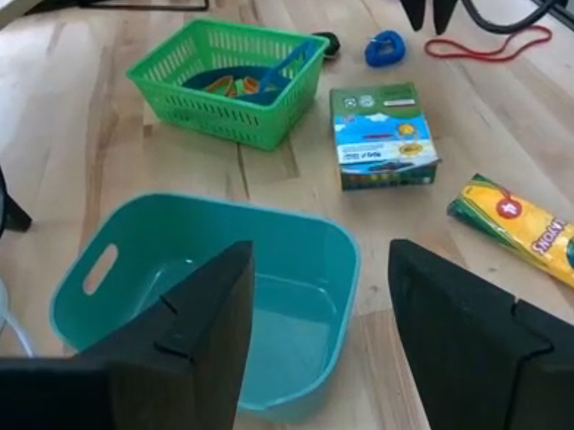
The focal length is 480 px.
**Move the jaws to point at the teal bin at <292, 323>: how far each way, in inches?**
0.2 in to the left and 5.1 in down

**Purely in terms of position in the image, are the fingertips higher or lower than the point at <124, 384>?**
higher

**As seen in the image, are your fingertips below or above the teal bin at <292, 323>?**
above

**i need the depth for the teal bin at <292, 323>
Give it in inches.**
roughly 11.3 in

